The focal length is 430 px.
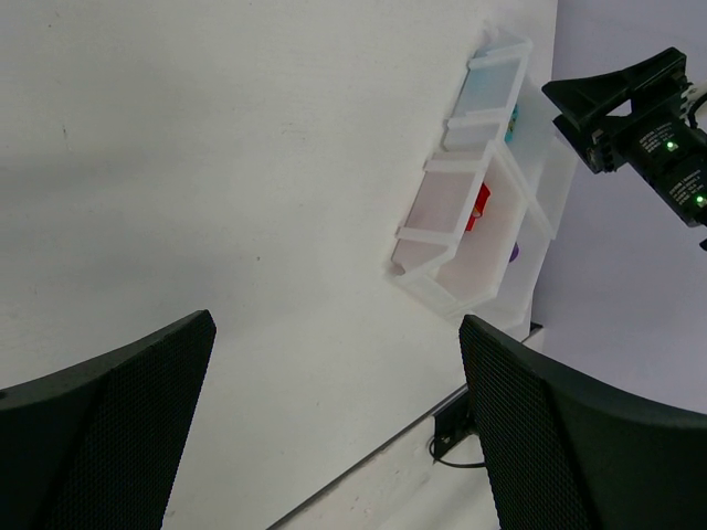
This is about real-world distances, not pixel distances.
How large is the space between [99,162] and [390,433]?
1.494 feet

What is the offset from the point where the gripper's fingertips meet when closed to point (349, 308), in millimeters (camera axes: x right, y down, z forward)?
(3, 26, 315)

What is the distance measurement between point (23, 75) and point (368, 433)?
46.8 cm

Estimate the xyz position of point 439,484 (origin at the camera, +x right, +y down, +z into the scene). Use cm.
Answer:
(14.1, 35.0, 69.5)

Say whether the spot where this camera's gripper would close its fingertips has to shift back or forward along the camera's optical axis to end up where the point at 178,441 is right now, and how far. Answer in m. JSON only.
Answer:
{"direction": "back", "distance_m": 0.028}

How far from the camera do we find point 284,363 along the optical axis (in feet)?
1.352

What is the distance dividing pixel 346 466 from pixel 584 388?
1.558 feet

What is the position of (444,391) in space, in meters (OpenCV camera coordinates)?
(0.138, 0.185, 0.644)

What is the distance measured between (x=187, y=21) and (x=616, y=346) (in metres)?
0.839

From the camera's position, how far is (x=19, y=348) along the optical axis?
259 millimetres

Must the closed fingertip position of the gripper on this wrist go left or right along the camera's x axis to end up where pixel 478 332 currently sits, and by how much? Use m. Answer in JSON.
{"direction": "right", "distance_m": 0.043}

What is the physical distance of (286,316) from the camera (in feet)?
1.326

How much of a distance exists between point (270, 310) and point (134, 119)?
18.7 cm

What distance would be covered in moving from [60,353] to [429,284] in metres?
0.353

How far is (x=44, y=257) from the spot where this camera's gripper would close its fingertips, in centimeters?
21.4

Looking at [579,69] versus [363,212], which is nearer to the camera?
[363,212]

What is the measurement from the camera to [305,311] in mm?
419

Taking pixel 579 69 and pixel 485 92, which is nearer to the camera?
pixel 485 92

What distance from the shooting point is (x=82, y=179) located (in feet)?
0.877

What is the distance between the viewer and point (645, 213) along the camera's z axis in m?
0.702

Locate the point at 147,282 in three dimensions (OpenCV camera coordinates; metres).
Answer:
(-0.146, 0.010, 0.307)

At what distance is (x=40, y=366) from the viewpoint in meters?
0.268

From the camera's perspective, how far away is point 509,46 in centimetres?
50.2

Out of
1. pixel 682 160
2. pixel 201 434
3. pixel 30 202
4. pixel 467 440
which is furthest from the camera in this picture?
pixel 467 440

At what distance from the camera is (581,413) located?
0.071 metres

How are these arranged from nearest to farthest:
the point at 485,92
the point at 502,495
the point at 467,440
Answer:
the point at 502,495 → the point at 485,92 → the point at 467,440
